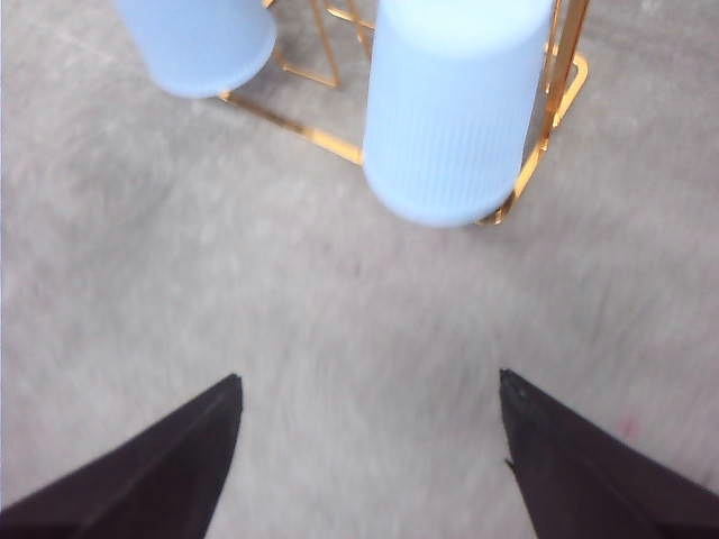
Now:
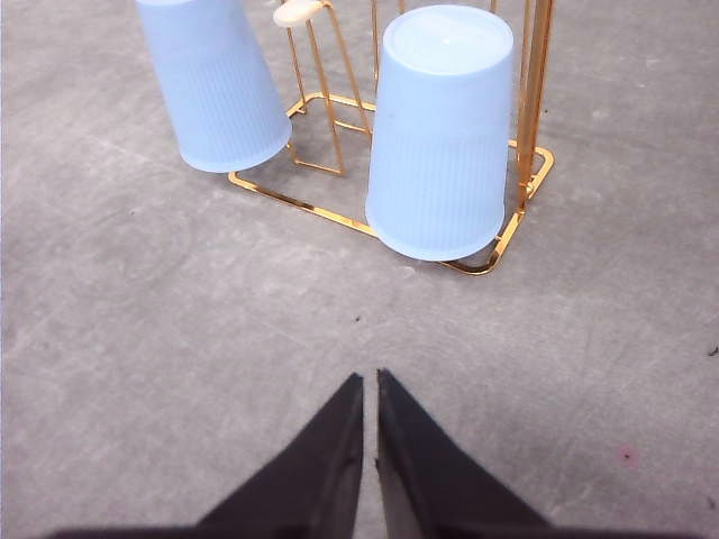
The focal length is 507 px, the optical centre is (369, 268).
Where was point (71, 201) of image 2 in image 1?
[36, 114]
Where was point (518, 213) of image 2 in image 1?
[540, 149]
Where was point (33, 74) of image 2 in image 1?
out of view
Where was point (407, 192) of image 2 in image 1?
[412, 158]
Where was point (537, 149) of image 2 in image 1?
[570, 56]
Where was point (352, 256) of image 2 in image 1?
[350, 195]
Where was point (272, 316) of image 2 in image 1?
[266, 265]
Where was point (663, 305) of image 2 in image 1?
[688, 267]
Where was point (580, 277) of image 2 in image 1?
[601, 230]
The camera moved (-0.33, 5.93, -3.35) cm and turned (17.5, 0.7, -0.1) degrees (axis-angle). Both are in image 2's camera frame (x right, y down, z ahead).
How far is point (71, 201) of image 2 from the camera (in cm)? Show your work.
Same point in image 1: (36, 114)
Lens distortion: small
Corrected for the turn = (36, 114) rotated by (-17.5, -0.7, 0.1) degrees = (42, 272)
Disparity in y = 272 − 201 = 71 px
Pixels from centre = 272 − 268 = 4 px
Depth = (focal length × move down − pixels from centre × move ahead) / disparity = (507 × 5.93 − 4 × (-3.35)) / 71 = (3006.51 − (-13.4)) / 71 = 3019.91 / 71 = 42.5 cm
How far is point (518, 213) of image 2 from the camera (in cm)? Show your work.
Same point in image 1: (540, 149)
Lens distortion: small
Corrected for the turn = (540, 149) rotated by (-17.5, -0.7, 0.1) degrees = (529, 306)
Disparity in y = 306 − 213 = 93 px
Pixels from centre = 306 − 268 = 38 px
Depth = (focal length × move down − pixels from centre × move ahead) / disparity = (507 × 5.93 − 38 × (-3.35)) / 93 = (3006.51 − (-127.3)) / 93 = 3133.81 / 93 = 33.7 cm
